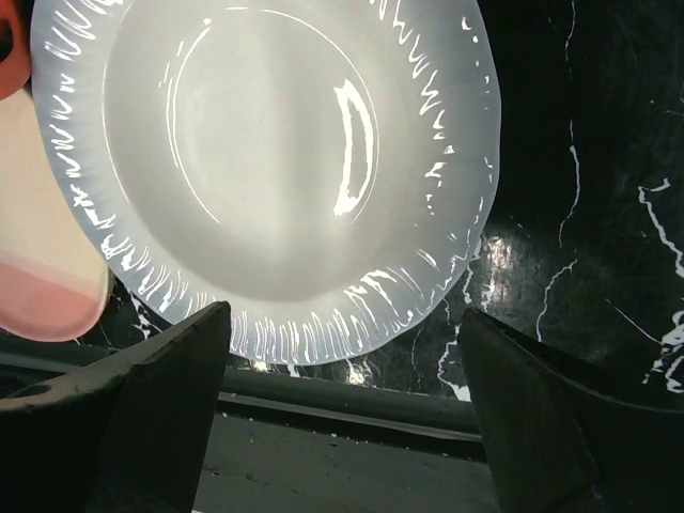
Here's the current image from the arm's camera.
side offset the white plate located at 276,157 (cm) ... 3.2 to the left
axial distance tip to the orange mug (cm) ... 9.4
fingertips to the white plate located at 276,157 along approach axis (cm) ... 8.7
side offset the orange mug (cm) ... 13.9 to the left
